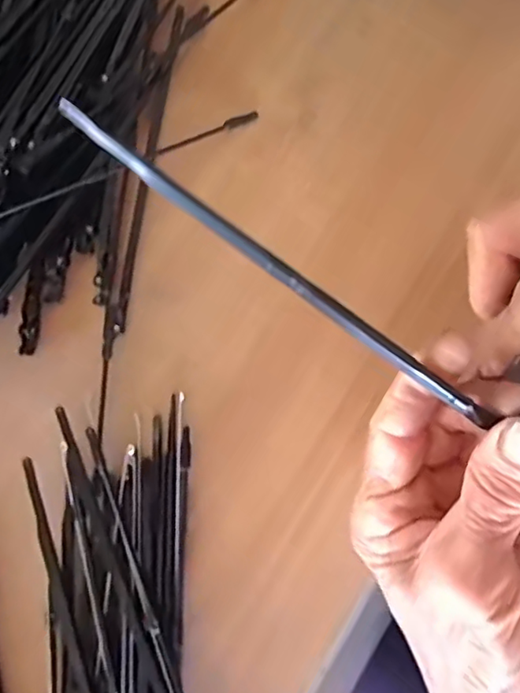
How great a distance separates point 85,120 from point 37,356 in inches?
6.28

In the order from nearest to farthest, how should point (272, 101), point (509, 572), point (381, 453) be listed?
point (509, 572), point (381, 453), point (272, 101)

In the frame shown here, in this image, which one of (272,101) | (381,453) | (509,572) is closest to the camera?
(509,572)

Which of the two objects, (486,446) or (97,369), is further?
(97,369)

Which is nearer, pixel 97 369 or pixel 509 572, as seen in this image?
pixel 509 572

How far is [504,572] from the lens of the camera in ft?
0.605

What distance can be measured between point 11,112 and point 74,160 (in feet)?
0.113

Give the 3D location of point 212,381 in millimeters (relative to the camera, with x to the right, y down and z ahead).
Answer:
(-23, 14, 293)

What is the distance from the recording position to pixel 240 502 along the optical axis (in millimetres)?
301

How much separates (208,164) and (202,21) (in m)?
0.084

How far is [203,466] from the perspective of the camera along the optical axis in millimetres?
293

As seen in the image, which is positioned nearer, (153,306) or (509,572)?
(509,572)

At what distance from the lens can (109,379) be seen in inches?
11.53

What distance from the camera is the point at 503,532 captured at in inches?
7.31

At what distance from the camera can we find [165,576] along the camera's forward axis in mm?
283

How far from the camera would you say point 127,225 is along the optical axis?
0.290 m

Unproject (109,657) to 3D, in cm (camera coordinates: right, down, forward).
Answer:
(-6.5, 13.4, 28.1)

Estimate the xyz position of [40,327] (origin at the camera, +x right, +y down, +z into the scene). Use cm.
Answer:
(-11.0, -1.3, 29.6)

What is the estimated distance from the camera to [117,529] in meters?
0.281

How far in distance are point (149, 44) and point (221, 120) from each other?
0.062 meters

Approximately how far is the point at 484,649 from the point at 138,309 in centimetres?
20.3

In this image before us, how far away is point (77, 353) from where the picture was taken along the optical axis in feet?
0.964

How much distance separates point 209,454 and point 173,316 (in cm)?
7.1
